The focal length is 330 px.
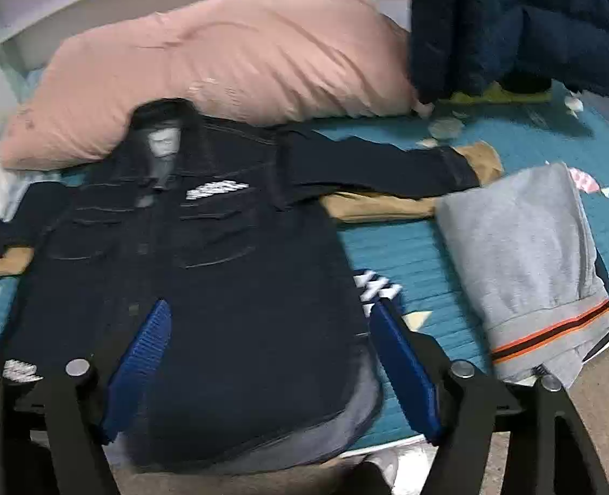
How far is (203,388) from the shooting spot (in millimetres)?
317

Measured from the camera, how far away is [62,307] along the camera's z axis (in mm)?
372

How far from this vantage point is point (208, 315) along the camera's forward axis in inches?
14.70

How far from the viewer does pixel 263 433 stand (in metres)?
0.288

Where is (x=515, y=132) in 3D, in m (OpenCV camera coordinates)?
(0.467, -0.233, 0.585)

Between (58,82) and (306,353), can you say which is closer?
(306,353)

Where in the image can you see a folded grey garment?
(527, 254)

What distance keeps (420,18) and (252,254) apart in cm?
43.5

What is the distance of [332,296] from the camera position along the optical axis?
0.373m

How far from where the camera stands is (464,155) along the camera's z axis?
20.02 inches

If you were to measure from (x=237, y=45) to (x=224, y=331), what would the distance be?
0.483m

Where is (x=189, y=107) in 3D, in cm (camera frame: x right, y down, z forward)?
(-20.4, -24.9, 53.3)

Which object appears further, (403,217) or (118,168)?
(118,168)

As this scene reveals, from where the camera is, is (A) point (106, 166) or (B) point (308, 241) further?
(A) point (106, 166)

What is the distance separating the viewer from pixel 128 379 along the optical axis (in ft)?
0.239

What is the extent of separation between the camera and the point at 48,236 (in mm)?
454

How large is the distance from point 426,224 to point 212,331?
1.063ft

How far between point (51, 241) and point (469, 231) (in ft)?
2.080
